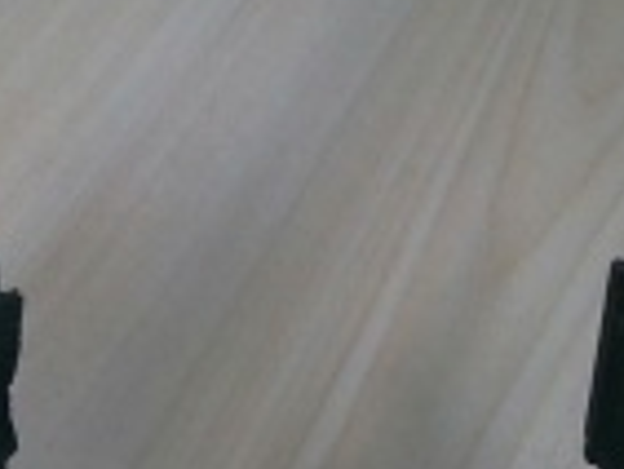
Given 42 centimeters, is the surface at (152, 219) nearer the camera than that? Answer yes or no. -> Yes.
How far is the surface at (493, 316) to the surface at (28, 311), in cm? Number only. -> 7.9
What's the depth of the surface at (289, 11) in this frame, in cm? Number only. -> 19.4
